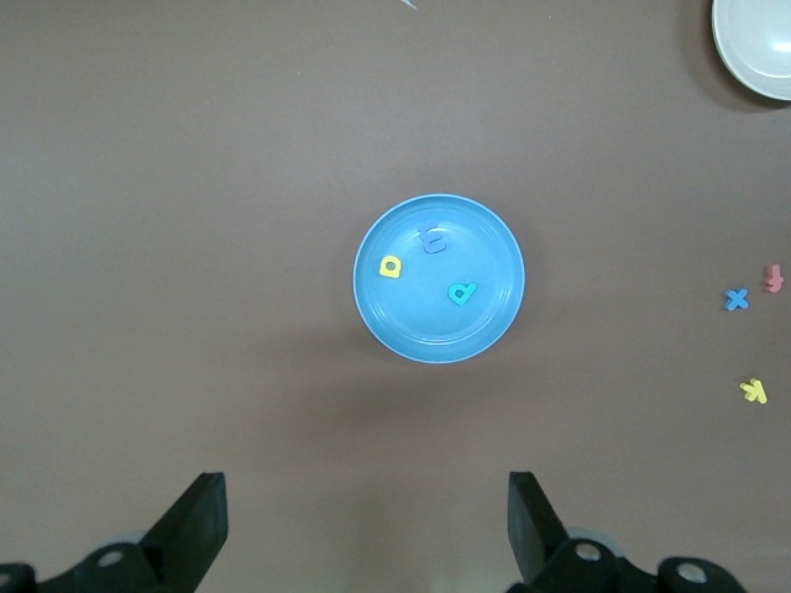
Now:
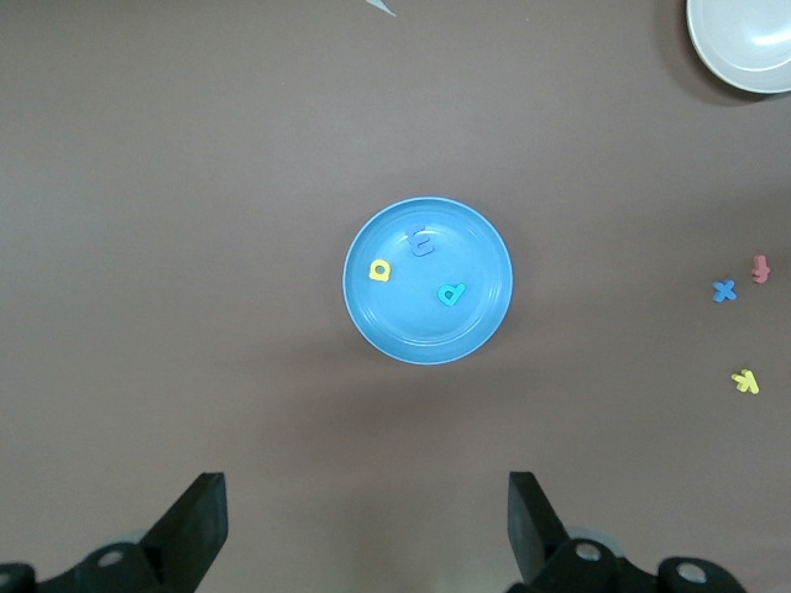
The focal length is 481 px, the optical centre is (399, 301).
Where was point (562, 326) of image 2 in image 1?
[572, 329]
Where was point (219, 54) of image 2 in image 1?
[235, 41]
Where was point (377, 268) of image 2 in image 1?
[388, 264]
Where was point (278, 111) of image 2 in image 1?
[293, 101]
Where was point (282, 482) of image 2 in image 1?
[283, 477]
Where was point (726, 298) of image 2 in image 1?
[738, 306]
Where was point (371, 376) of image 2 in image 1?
[377, 373]
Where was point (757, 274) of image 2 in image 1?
[770, 284]
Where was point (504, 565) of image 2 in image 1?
[504, 564]
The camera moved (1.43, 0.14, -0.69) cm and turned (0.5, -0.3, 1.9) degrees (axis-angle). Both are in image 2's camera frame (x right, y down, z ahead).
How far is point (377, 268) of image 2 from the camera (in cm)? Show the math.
Same point in image 1: (388, 264)
Lens distortion: small
Corrected for the turn = (388, 264) rotated by (-0.5, 0.3, -1.9) degrees = (389, 269)
Parallax in x = 389 − 377 = 12 px
Pixels from centre = 389 − 399 = -10 px
Depth = (focal length × move right − pixels from centre × move ahead) / parallax = (481 × 1.43 − (-10) × (-0.69)) / 12 = (687.83 − 6.9) / 12 = 680.93 / 12 = 56.7 cm
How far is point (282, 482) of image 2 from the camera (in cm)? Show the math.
Same point in image 1: (283, 477)
Lens distortion: small
Corrected for the turn = (283, 477) rotated by (-0.5, 0.3, -1.9) degrees = (291, 485)
Parallax in x = 291 − 282 = 9 px, too small to triangulate
Depth ≈ 62.8 cm
